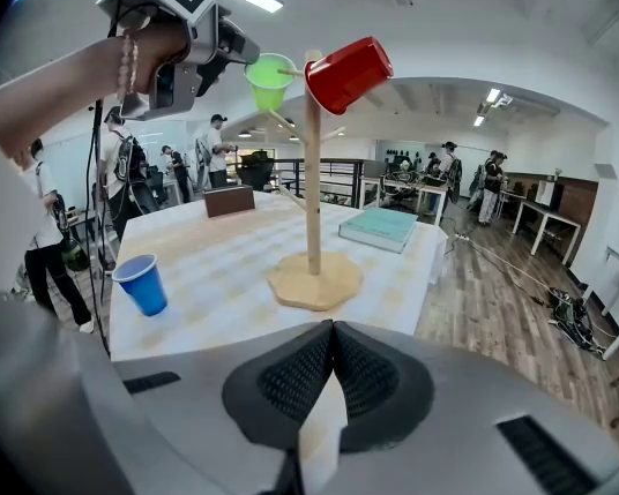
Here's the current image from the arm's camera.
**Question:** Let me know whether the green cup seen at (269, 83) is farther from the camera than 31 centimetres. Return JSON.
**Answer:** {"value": false}

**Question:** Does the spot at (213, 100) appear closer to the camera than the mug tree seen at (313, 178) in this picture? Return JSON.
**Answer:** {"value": false}

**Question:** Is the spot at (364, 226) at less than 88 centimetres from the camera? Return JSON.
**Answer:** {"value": true}

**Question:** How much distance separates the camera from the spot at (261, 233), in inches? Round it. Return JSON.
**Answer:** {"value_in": 20}

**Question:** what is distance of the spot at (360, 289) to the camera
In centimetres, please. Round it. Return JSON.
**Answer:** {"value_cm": 28}

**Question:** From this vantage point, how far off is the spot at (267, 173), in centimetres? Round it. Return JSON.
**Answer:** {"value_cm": 276}

